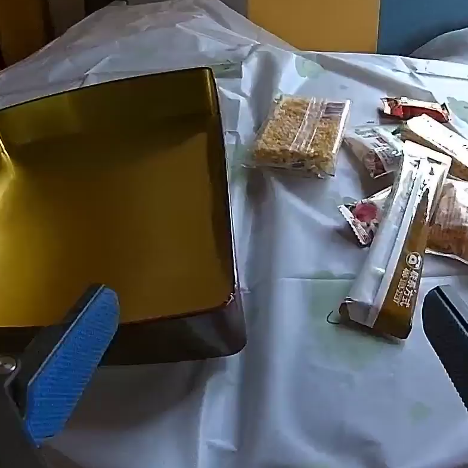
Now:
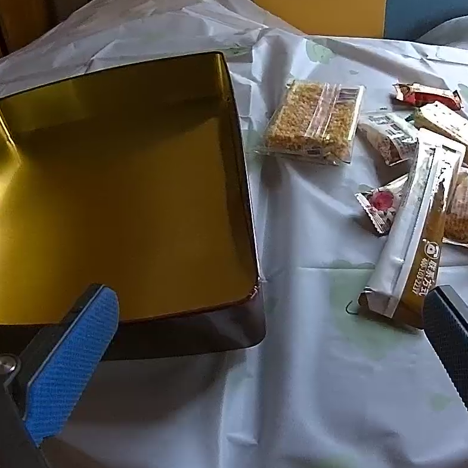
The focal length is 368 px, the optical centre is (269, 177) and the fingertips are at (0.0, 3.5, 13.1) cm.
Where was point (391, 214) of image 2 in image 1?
[374, 225]
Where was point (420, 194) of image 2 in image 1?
[403, 205]
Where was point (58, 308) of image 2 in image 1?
[53, 311]
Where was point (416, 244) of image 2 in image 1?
[398, 255]
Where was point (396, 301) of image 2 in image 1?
[377, 310]
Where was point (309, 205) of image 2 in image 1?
[292, 217]
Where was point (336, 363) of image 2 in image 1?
[316, 372]
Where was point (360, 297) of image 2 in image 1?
[341, 307]
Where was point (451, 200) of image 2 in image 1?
[435, 211]
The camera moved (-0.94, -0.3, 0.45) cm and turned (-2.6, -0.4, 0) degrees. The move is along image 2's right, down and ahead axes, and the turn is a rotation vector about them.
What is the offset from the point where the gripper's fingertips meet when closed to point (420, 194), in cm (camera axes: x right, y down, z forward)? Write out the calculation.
In image 1: (403, 205)
Lens distortion: too large to triangulate
Estimated depth ≈ 24.3 cm
Right of the camera ≈ 10.6 cm
Down from the camera ≈ 1.2 cm
Offset = (right, down, depth) - fingertips = (10.6, 1.2, 24.3) - (0.0, 3.5, 13.1) = (10.6, -2.3, 11.2) cm
Is that point where the fingertips would close? no
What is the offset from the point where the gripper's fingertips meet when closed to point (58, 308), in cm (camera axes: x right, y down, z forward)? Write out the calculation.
In image 1: (53, 311)
Lens distortion: too large to triangulate
Estimated depth ≈ 20.5 cm
Right of the camera ≈ -14.0 cm
Down from the camera ≈ 8.7 cm
Offset = (right, down, depth) - fingertips = (-14.0, 8.7, 20.5) - (0.0, 3.5, 13.1) = (-14.0, 5.2, 7.4) cm
Is that point where the fingertips would close? no
